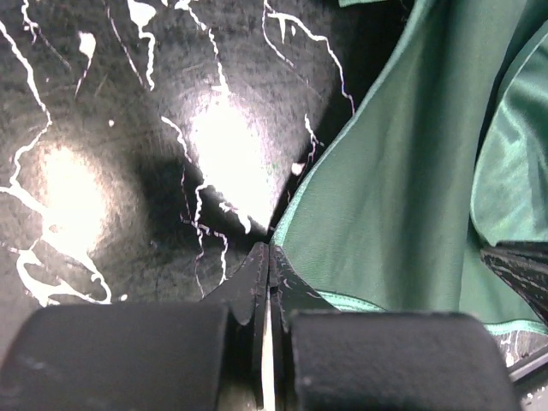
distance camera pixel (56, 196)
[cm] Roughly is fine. 12 centimeters
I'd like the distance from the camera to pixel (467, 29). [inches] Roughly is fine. 6 inches
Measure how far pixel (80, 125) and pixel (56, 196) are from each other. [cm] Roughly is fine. 3 centimeters
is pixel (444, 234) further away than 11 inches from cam No
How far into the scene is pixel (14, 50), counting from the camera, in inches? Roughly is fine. 4 inches
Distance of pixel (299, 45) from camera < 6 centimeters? No
